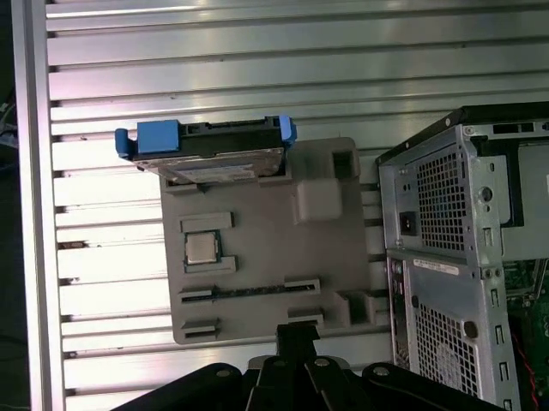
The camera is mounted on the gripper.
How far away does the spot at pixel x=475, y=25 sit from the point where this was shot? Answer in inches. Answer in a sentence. The spot at pixel x=475, y=25 has a depth from the camera of 15.4 in.
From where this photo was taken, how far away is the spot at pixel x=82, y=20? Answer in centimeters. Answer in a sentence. From where the picture was taken, the spot at pixel x=82, y=20 is about 38.3 cm away.
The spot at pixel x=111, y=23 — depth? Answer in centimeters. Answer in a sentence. From the viewpoint of this photo, the spot at pixel x=111, y=23 is 38.3 cm away.
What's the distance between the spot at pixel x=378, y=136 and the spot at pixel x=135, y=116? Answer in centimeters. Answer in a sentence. The Euclidean distance from the spot at pixel x=378, y=136 to the spot at pixel x=135, y=116 measures 27.6 cm.
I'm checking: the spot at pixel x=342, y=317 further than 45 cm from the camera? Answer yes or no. no
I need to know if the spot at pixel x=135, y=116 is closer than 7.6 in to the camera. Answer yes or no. no
